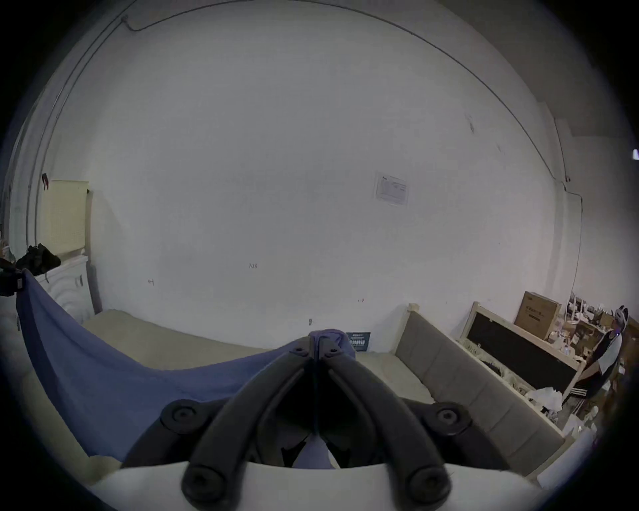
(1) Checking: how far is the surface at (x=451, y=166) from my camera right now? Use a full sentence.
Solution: The distance between the camera and the surface at (x=451, y=166) comes out to 0.986 meters.
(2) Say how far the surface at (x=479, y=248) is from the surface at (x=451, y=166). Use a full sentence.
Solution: Between the surface at (x=479, y=248) and the surface at (x=451, y=166), the distance is 0.685 meters.
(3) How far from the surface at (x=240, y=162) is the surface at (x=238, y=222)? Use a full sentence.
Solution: Taking depth into account, the surface at (x=238, y=222) and the surface at (x=240, y=162) are 0.302 meters apart.
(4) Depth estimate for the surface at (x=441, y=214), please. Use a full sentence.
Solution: Relative to the camera, the surface at (x=441, y=214) sits at a depth of 1.036 meters.
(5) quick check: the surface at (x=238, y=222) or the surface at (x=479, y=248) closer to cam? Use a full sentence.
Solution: Of the two, the surface at (x=238, y=222) and the surface at (x=479, y=248), the one nearest the camera is the surface at (x=238, y=222).
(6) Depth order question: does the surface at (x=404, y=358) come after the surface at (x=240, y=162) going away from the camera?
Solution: Yes
